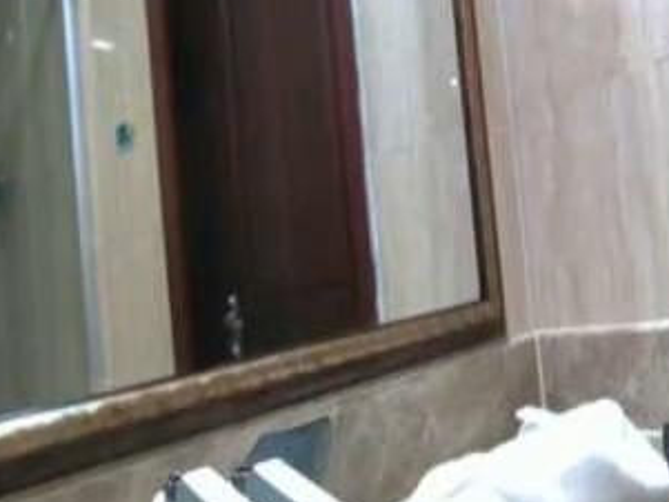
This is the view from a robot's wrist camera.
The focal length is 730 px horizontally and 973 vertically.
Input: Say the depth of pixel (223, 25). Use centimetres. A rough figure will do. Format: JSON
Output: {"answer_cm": 151}
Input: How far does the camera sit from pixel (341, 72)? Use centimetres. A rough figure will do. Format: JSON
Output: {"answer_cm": 126}
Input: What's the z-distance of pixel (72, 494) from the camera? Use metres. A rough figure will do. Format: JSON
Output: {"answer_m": 0.57}
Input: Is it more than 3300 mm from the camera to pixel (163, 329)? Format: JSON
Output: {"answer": false}
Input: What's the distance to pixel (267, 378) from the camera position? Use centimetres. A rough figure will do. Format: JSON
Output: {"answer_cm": 70}
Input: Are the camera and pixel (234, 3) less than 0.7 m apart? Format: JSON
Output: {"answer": false}
